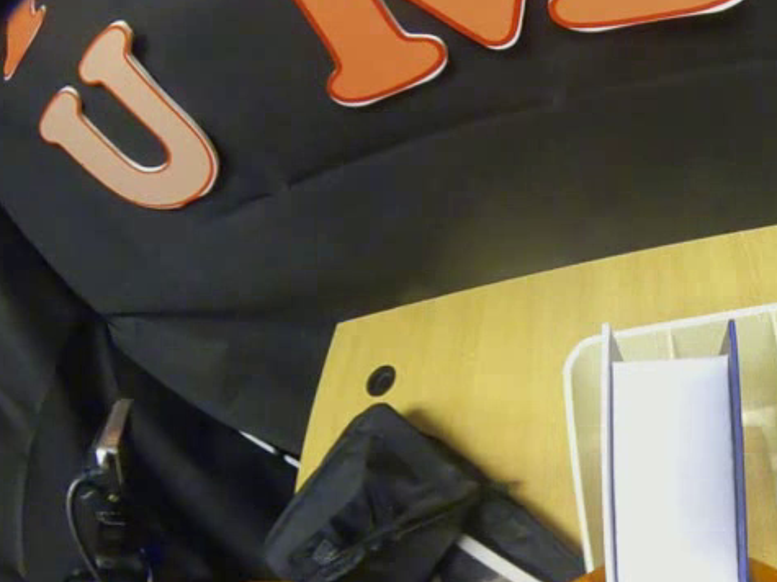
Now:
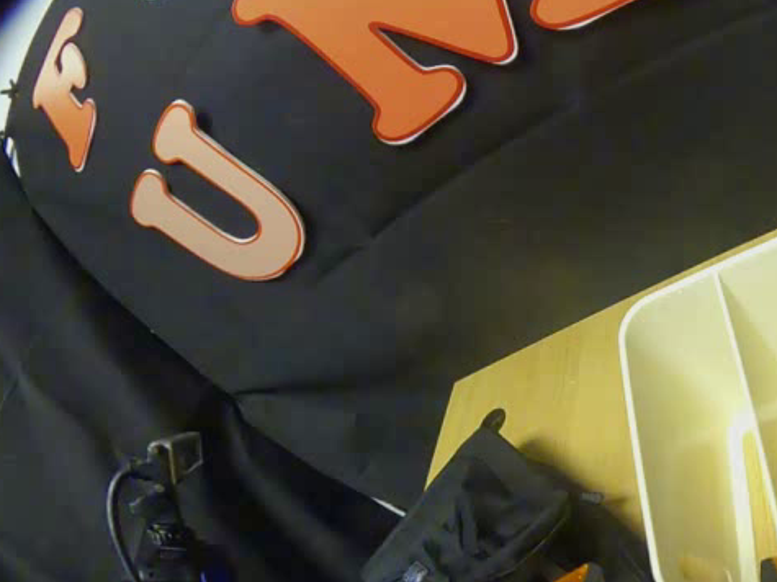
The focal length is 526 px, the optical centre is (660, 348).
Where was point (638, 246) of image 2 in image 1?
[560, 233]
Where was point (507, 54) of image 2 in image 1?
[505, 40]
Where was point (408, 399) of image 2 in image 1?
[286, 335]
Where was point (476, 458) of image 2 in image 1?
[375, 435]
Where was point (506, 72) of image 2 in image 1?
[495, 57]
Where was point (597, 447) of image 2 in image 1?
[494, 432]
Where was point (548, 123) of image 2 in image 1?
[518, 113]
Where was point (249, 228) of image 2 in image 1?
[157, 158]
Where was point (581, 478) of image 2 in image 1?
[472, 456]
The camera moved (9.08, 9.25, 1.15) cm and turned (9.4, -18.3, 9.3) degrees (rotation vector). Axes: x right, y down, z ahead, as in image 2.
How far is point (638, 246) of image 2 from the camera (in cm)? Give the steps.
In image 1: (560, 233)
Lens distortion: too large to triangulate
Depth by eye ≈ 62.6 cm
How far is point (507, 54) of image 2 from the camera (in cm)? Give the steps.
In image 1: (505, 40)
Lens distortion: too large to triangulate
Depth by eye ≈ 38.0 cm
